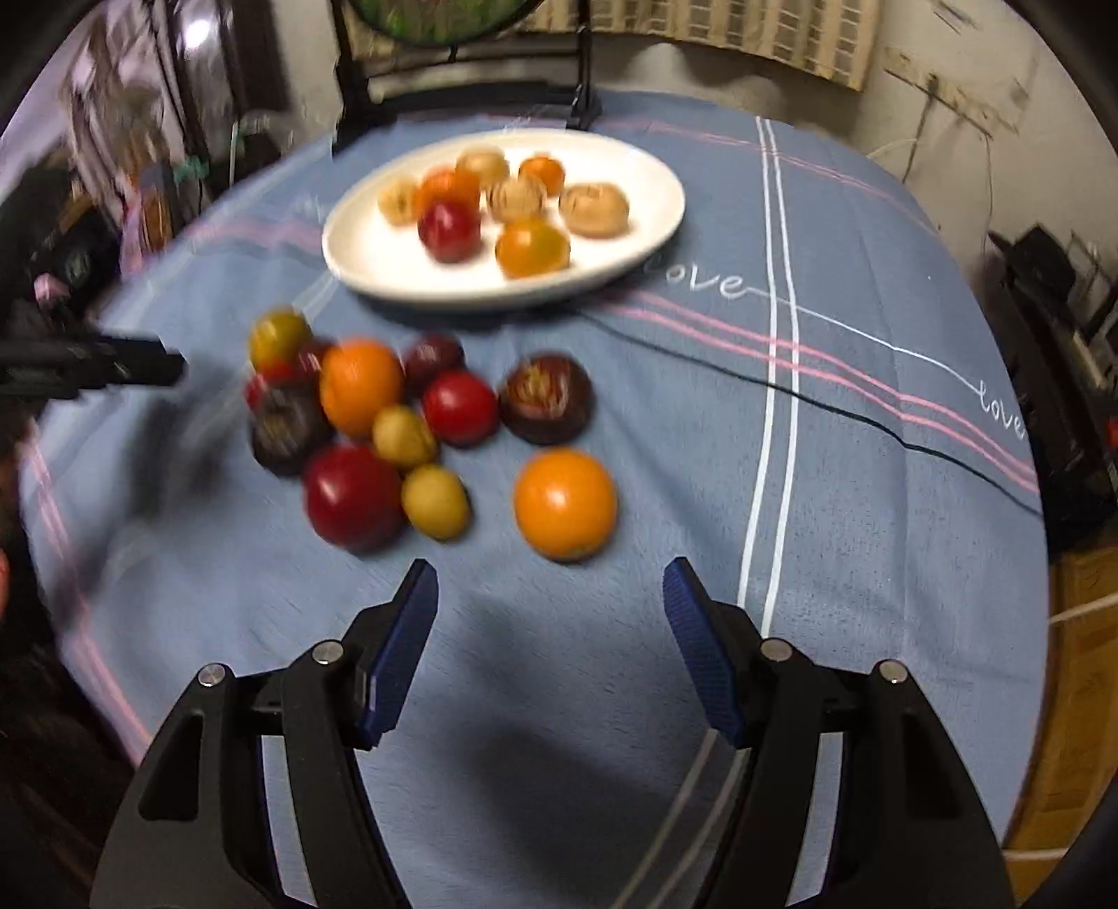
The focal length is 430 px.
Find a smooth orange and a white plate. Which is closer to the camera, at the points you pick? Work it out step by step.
Smooth orange: at (564, 504), depth ≈ 14.1 cm
White plate: at (364, 259), depth ≈ 25.4 cm
Compare the depths: 14.1 < 25.4
Closer: smooth orange
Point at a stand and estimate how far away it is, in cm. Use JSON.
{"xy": [462, 99], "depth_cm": 41.0}
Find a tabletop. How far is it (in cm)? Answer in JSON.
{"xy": [839, 490], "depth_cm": 16.3}
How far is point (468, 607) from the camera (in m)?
0.15
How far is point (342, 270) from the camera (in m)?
0.21
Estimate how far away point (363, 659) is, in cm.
7.3
